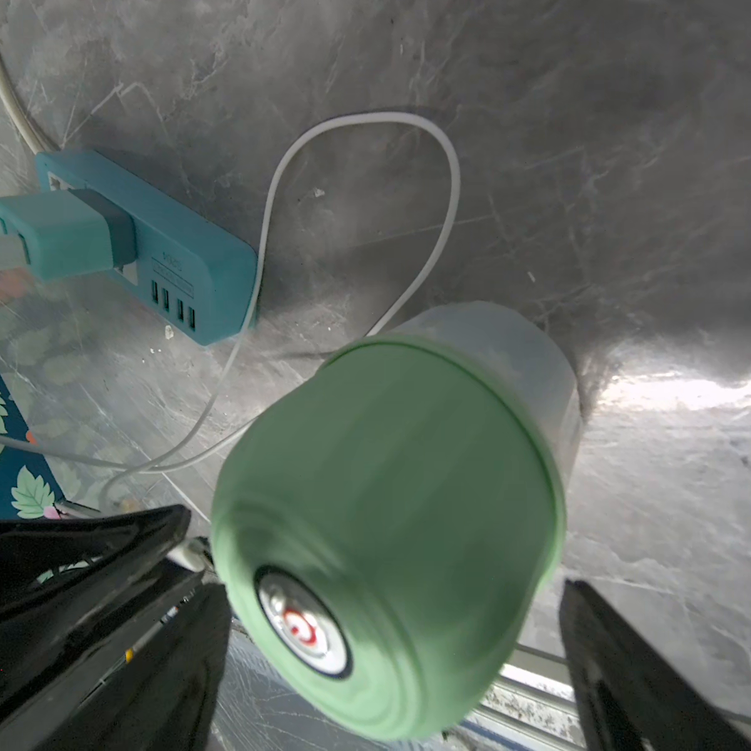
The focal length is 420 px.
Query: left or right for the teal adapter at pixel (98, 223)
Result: left
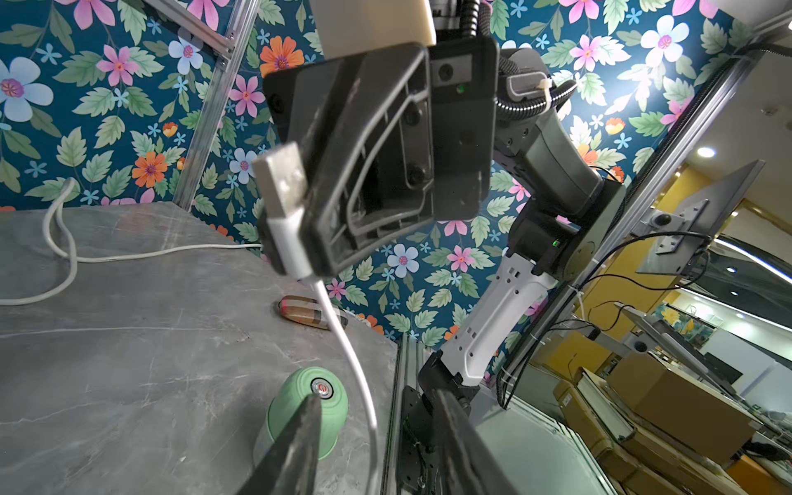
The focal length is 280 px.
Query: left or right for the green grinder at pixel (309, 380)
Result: left
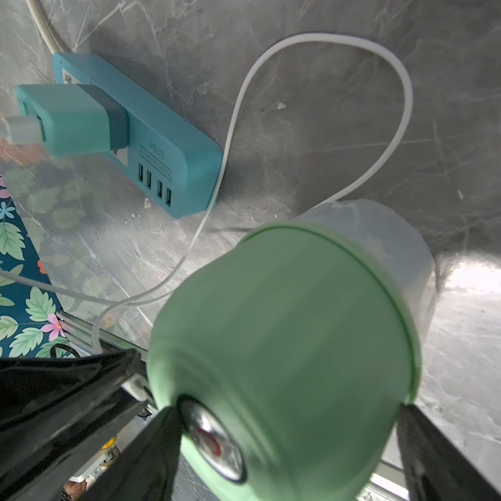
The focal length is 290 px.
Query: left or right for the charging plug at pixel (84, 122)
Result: left
